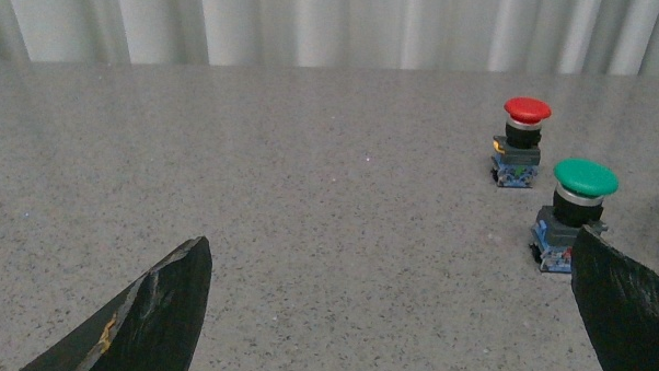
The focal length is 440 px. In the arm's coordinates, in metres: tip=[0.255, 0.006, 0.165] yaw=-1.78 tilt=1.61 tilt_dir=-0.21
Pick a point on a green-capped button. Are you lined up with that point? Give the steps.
Green-capped button: at (588, 178)
Where the gripper would land, going straight down: below the picture
Error right in the picture ≈ 0.150 m
Error up in the picture ≈ 0.161 m
Picture right, in the arm's axes = (cos(yaw), sin(yaw)) = (cos(-1.78), sin(-1.78)) = (-0.208, -0.978)
Picture up, in the arm's axes = (-sin(yaw), cos(yaw)) = (0.978, -0.208)
Move = error right × picture right + error up × picture up = 0.150 × (-0.208, -0.978) + 0.161 × (0.978, -0.208) = (0.126, -0.180) m
New position = tip + move = (0.255, 0.006) + (0.126, -0.180) = (0.381, -0.174) m
Length of the move = √(0.126² + (-0.180)²) = 0.220 m
Lined up (within 0.02 m)? 0.220 ≥ 0.02, so no
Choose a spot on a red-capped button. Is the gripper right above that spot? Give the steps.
Red-capped button: at (524, 109)
Where the gripper would land, going straight down: below the picture
Error right in the picture ≈ 0.142 m
Error up in the picture ≈ 0.257 m
Picture right, in the arm's axes = (cos(yaw), sin(yaw)) = (cos(-1.78), sin(-1.78)) = (-0.208, -0.978)
Picture up, in the arm's axes = (-sin(yaw), cos(yaw)) = (0.978, -0.208)
Move = error right × picture right + error up × picture up = 0.142 × (-0.208, -0.978) + 0.257 × (0.978, -0.208) = (0.222, -0.192) m
New position = tip + move = (0.255, 0.006) + (0.222, -0.192) = (0.477, -0.186) m
Length of the move = √(0.222² + (-0.192)²) = 0.294 m
Lined up (within 0.02 m)? 0.294 ≥ 0.02, so no
